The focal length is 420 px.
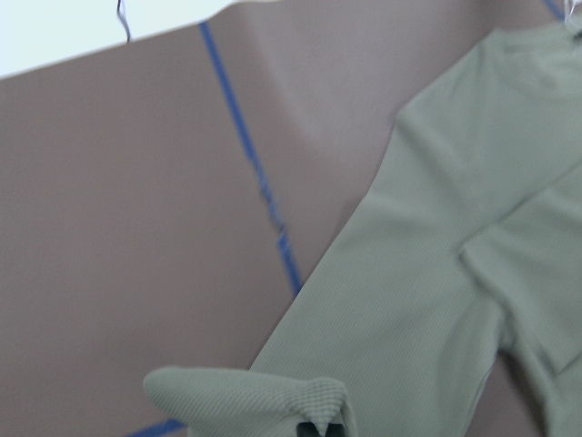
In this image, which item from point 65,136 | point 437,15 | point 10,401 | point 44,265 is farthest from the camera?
point 437,15

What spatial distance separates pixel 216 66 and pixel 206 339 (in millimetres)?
299

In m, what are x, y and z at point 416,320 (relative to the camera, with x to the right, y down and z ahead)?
(0.107, 0.084, 0.359)

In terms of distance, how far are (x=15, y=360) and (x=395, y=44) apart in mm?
491

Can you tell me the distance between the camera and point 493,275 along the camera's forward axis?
37.0cm

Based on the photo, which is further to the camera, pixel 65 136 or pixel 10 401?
pixel 65 136

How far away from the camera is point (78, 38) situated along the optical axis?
24.92 inches

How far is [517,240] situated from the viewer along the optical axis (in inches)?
15.10

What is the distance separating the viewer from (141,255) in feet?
1.269

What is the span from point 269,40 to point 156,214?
24.3 cm

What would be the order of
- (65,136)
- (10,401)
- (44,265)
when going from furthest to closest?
(65,136)
(44,265)
(10,401)

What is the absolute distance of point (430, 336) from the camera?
35.4 cm

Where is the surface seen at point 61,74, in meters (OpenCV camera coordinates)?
(-0.260, -0.166, 0.477)

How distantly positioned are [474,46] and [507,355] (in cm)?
33.8

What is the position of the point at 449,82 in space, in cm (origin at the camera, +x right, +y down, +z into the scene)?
(17.2, -15.0, 45.9)

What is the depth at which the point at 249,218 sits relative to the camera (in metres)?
0.400

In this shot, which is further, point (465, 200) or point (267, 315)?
point (465, 200)

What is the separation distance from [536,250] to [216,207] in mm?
296

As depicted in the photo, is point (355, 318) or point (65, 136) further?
point (65, 136)

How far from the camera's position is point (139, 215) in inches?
15.87

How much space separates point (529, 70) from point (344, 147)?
0.230 metres

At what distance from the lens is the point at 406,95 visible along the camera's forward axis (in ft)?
1.493

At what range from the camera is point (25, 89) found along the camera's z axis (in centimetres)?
46.8
